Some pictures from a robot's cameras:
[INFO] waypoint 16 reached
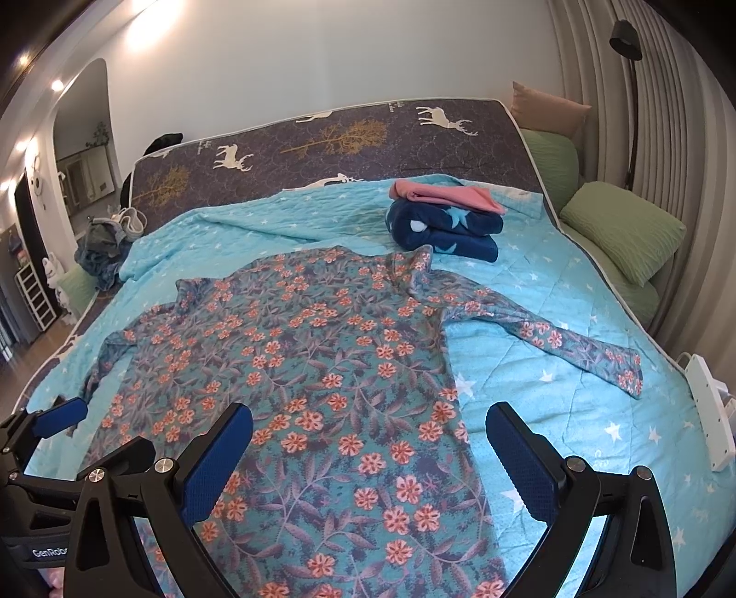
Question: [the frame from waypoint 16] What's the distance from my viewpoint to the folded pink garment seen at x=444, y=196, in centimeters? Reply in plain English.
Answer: Depth: 44.8 centimeters.

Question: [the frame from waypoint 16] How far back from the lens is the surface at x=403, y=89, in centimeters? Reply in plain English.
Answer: 100.5 centimeters, roughly.

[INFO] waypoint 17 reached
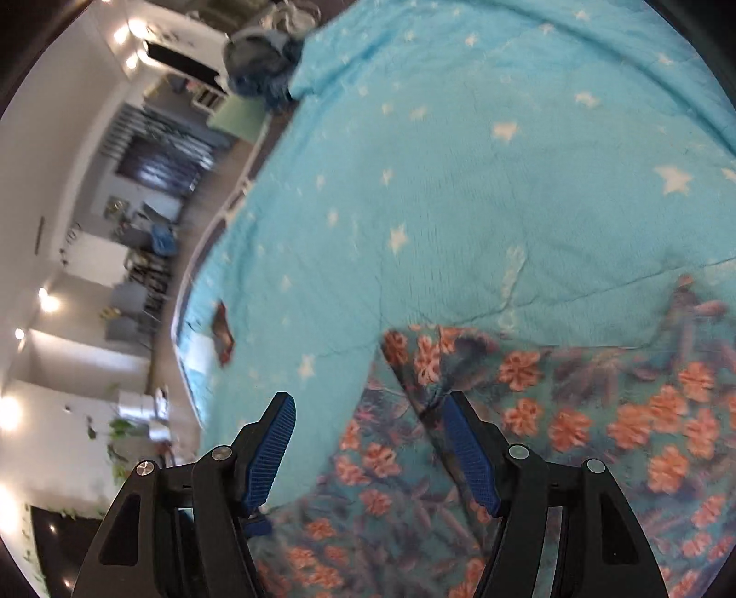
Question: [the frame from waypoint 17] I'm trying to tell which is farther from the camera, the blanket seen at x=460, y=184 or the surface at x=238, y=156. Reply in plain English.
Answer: the surface at x=238, y=156

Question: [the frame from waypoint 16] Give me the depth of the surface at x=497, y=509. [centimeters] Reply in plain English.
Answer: Looks like 15.7 centimeters.

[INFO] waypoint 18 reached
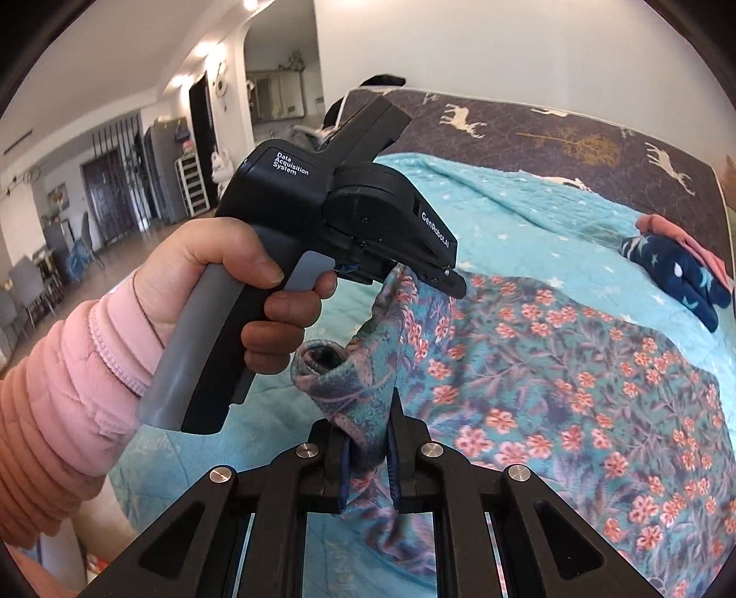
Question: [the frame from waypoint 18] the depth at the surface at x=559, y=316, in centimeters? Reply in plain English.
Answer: Maybe 23.9 centimeters.

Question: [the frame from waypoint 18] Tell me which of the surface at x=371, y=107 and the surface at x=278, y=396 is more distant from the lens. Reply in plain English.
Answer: Looks like the surface at x=278, y=396.

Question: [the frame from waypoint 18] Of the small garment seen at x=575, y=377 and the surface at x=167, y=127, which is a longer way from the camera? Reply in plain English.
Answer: The surface at x=167, y=127 is more distant.

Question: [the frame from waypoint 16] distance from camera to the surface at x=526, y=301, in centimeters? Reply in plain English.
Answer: Its depth is about 38.8 centimeters.

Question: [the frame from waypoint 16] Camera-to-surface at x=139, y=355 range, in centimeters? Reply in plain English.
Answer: 32.7 centimeters or so.

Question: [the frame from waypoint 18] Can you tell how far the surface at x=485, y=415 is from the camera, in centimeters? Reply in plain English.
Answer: That's 16.9 centimeters.

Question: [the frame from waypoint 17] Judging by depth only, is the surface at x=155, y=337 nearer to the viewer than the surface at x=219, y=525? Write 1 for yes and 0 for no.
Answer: 0

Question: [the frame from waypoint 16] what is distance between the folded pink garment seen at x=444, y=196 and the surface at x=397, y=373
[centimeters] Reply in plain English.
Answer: 34.2 centimeters

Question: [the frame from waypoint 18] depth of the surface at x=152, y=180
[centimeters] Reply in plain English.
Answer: Roughly 273.8 centimeters from the viewpoint.

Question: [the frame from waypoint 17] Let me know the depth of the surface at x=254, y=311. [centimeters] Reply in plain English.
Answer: Estimated at 44.6 centimeters.

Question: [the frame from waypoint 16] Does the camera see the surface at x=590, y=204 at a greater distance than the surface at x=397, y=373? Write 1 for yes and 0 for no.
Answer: 1

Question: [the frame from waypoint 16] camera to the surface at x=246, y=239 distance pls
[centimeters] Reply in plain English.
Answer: About 80.7 centimeters from the camera.

